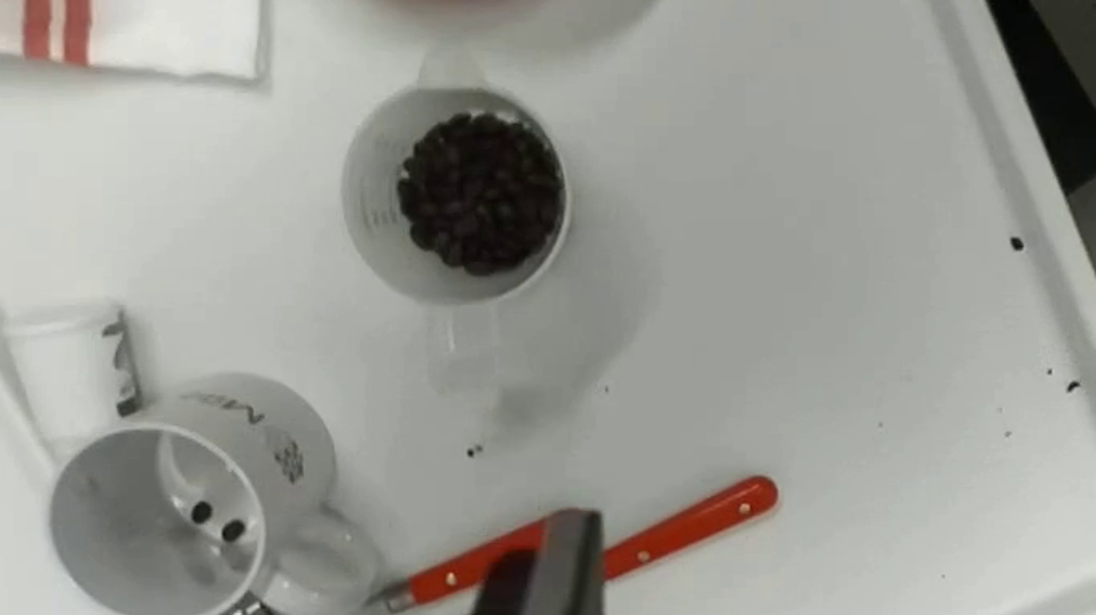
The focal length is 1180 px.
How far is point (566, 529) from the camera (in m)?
0.15
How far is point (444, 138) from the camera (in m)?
0.49
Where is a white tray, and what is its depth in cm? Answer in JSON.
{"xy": [862, 354], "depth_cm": 52.4}
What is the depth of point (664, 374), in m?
0.52
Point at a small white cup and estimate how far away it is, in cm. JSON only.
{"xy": [462, 297], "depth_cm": 51.3}
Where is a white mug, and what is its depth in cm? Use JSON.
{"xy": [190, 490], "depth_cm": 47.8}
